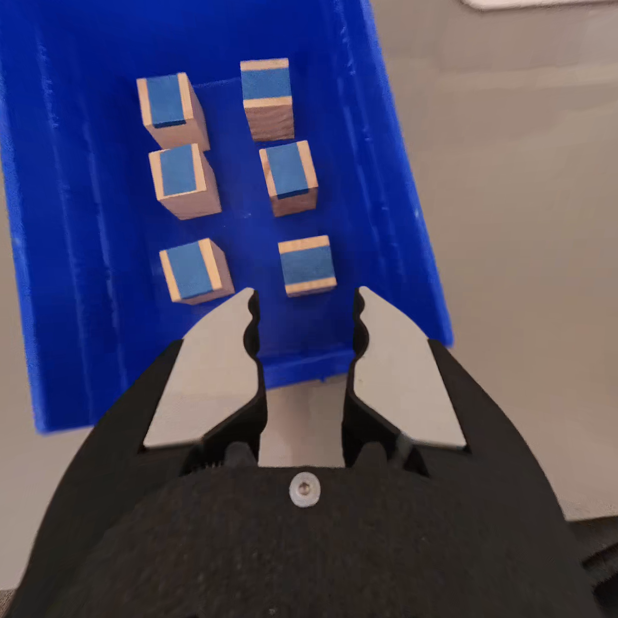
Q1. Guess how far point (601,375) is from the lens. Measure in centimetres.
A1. 23.4 centimetres

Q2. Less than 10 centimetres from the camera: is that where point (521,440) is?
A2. Yes

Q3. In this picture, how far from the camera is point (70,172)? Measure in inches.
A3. 6.7 inches

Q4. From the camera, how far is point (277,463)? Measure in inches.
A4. 8.9 inches

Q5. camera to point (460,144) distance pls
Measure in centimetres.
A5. 24.8 centimetres

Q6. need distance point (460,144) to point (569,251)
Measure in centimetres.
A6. 14.3 centimetres

